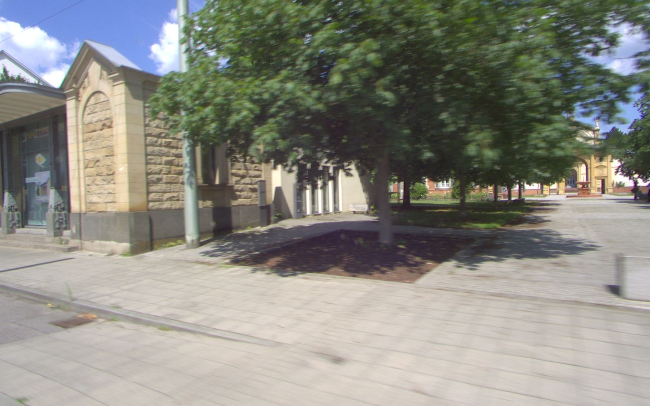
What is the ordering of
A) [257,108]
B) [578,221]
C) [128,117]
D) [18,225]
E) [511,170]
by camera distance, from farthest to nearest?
[578,221], [18,225], [128,117], [511,170], [257,108]

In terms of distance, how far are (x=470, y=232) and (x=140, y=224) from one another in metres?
9.56

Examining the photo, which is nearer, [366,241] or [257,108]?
[257,108]

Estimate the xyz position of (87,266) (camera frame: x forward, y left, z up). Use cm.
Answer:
(858, 529, -136)

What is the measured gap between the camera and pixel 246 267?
7.81 m

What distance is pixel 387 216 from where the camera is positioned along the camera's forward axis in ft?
27.6

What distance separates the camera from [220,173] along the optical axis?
480 inches

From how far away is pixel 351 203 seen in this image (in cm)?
2128

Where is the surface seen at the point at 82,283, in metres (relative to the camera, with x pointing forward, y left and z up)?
(7.07, 4.44, -1.42)

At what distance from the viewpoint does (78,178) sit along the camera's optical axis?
1080cm

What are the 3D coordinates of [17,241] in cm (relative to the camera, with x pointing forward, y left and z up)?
(1268, 1009, -121)

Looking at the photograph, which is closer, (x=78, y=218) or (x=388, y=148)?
(x=388, y=148)

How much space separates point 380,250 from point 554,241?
4.91m

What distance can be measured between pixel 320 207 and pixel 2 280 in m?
12.7

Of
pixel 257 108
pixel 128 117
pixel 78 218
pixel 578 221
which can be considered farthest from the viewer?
pixel 578 221

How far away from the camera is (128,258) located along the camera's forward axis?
30.6 feet

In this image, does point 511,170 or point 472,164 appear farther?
point 511,170

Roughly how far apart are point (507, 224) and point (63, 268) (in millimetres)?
14134

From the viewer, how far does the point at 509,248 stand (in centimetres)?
854

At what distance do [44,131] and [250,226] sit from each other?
25.4 feet

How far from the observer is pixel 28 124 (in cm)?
1288

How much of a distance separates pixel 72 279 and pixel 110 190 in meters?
3.30

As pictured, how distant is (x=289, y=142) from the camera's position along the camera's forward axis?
20.6 feet
